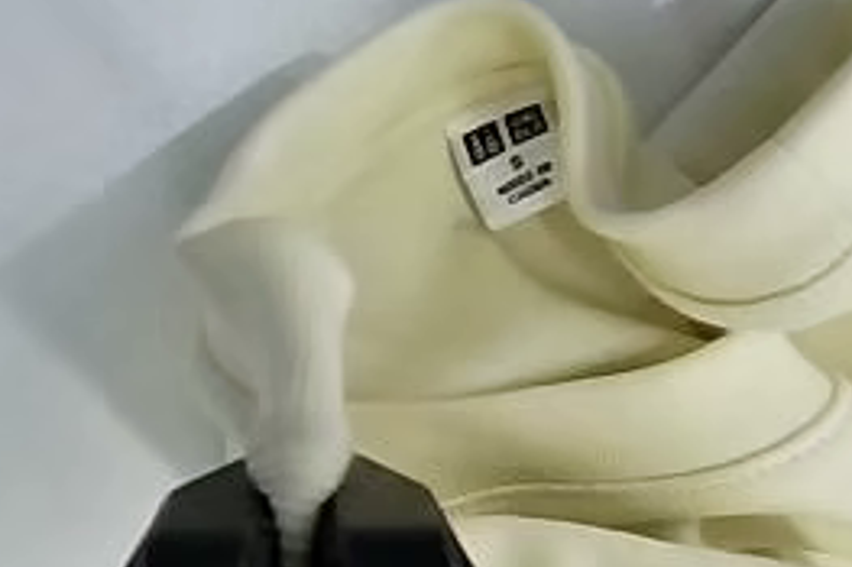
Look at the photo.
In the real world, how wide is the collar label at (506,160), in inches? Roughly 0.5 in.
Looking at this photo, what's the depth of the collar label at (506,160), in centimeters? Roughly 13.4 cm.
